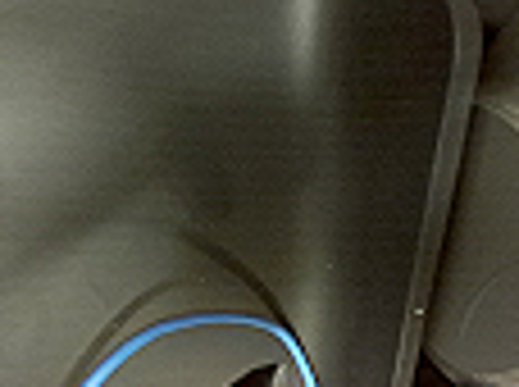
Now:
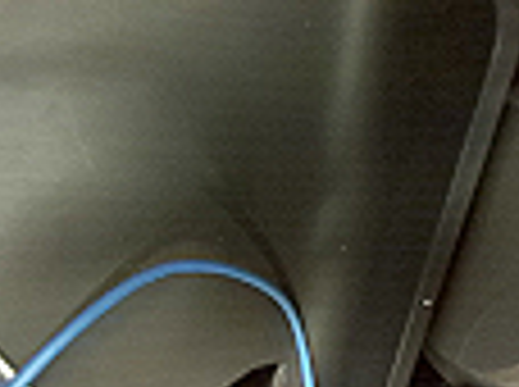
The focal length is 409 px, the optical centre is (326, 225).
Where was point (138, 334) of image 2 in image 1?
[140, 385]
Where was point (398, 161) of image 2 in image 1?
[370, 176]
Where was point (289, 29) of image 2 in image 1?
[235, 57]
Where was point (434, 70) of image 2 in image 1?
[394, 80]
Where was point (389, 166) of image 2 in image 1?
[362, 181]
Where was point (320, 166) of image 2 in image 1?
[293, 190]
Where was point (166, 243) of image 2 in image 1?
[149, 295]
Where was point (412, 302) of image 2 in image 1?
[404, 314]
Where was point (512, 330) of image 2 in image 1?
[504, 335]
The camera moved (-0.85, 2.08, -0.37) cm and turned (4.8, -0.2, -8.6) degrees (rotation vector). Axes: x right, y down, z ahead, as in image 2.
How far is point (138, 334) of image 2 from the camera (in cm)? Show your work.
Same point in image 1: (140, 385)
Lens distortion: small
Corrected for the turn = (140, 385) rotated by (-4.8, 0.2, 8.6) degrees = (110, 394)
Parallax in y = 394 − 334 = 60 px
Pixels from centre = 394 − 225 = 169 px
Depth = (focal length × move down − pixels from centre × move ahead) / parallax = (409 × 2.08 − 169 × (-0.37)) / 60 = (850.72 − (-62.53)) / 60 = 913.25 / 60 = 15.2 cm
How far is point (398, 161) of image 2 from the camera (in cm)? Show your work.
Same point in image 1: (370, 176)
Lens distortion: small
Corrected for the turn = (370, 176) rotated by (-4.8, 0.2, 8.6) degrees = (375, 218)
Parallax in y = 218 − 161 = 57 px
Pixels from centre = 218 − 225 = -7 px
Depth = (focal length × move down − pixels from centre × move ahead) / parallax = (409 × 2.08 − (-7) × (-0.37)) / 57 = (850.72 − 2.59) / 57 = 848.13 / 57 = 14.9 cm
